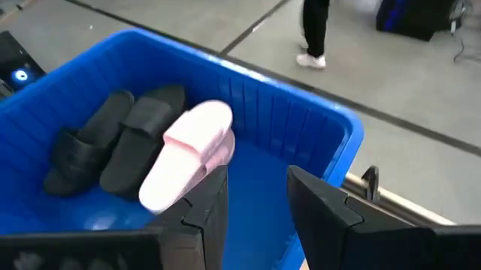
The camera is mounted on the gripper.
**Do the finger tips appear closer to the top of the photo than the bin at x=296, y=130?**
No.

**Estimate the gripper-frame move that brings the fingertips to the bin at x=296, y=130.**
The hand-frame displacement from the fingertips to the bin at x=296, y=130 is 96 mm to the right, 101 mm down and 336 mm forward.

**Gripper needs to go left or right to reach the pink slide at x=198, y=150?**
The answer is left.

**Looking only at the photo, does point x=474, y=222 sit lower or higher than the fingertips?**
In the photo, point x=474, y=222 appears lower than the fingertips.

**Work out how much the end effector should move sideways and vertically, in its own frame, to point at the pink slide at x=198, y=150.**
Aligning the claw with the pink slide at x=198, y=150 in the gripper frame takes 87 mm to the left and 134 mm down.

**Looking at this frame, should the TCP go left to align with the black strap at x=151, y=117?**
Yes.

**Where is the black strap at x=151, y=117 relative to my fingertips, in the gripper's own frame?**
Go 187 mm to the left, 87 mm down and 374 mm forward.

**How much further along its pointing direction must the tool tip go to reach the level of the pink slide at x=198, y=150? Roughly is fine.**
Roughly 319 mm ahead of the tips.

